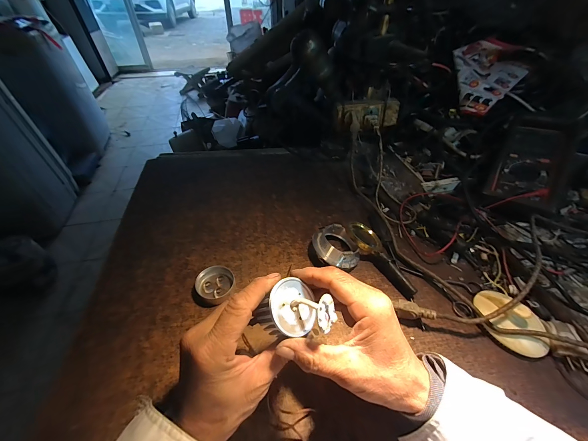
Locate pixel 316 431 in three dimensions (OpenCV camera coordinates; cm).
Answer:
(2.4, 22.3, 27.9)

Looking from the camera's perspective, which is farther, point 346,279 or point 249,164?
point 249,164

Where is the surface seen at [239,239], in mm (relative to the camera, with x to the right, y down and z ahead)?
(-94, 32, 455)

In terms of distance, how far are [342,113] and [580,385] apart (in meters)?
0.540

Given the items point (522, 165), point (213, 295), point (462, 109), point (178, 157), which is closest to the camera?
point (213, 295)

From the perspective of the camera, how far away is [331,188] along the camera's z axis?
1.875 ft

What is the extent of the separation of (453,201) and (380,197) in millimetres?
133

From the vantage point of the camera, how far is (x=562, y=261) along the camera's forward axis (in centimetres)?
40.9

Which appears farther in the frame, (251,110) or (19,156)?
(251,110)

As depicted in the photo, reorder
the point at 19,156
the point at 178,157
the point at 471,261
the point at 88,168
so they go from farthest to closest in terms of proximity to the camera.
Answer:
1. the point at 88,168
2. the point at 19,156
3. the point at 178,157
4. the point at 471,261

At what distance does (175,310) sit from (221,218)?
0.181m

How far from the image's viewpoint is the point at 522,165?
0.499m

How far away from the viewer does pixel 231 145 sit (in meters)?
1.898

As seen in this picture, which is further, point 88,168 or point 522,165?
point 88,168

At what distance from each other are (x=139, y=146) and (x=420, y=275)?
2343 millimetres

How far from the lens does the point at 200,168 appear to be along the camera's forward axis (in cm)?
60.3

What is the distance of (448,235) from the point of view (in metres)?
0.443

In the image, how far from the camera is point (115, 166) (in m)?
1.889

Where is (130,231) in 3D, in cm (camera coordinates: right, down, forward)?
(-27.9, 1.9, 45.0)

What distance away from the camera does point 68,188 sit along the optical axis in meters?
1.549

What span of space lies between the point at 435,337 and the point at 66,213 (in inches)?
73.96

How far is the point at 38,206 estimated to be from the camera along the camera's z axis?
129.7cm

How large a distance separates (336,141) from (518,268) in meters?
0.438
